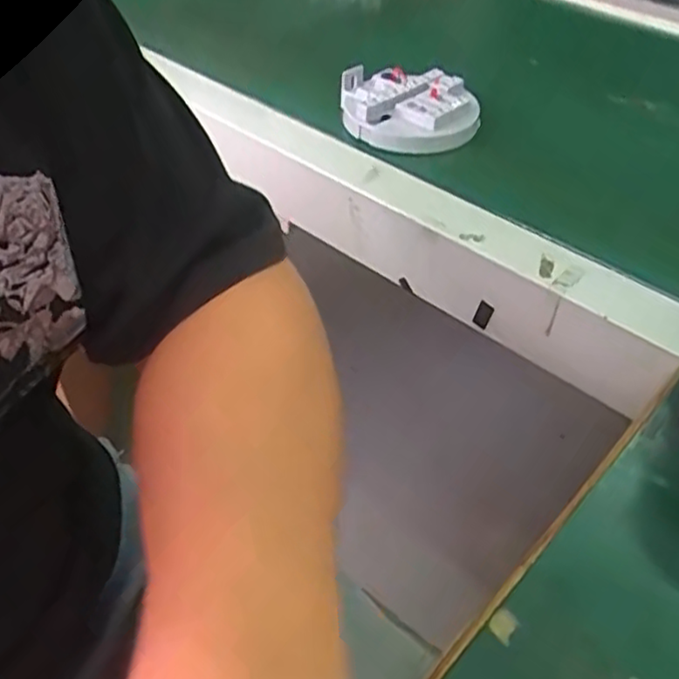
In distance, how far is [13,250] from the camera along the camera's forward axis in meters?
0.22

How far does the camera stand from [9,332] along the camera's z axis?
0.764 ft

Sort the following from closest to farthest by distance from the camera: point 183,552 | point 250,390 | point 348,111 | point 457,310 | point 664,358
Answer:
point 183,552
point 250,390
point 664,358
point 457,310
point 348,111

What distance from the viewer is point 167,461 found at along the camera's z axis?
231 mm

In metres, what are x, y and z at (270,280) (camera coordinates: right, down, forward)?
(-0.028, -0.023, 0.273)

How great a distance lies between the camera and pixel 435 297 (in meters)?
0.46

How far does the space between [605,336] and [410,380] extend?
0.18 metres

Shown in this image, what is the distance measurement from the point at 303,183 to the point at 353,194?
5.4 centimetres

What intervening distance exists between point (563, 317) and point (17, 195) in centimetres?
28.1

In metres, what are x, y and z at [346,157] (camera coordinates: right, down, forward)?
(0.005, -0.127, 0.481)

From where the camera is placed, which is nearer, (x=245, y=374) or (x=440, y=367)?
(x=245, y=374)

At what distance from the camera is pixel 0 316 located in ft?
0.75

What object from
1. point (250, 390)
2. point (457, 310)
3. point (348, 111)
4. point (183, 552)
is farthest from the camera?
point (348, 111)

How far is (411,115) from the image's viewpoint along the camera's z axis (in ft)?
1.64

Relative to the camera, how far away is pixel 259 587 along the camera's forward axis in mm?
191

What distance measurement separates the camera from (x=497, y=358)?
0.43 metres

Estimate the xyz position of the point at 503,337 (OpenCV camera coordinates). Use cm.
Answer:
(10.1, -0.1, 42.5)

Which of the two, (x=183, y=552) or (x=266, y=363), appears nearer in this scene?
(x=183, y=552)

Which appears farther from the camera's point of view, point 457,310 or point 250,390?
point 457,310

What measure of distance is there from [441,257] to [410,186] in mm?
62

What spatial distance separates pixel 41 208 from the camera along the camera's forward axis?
221 millimetres
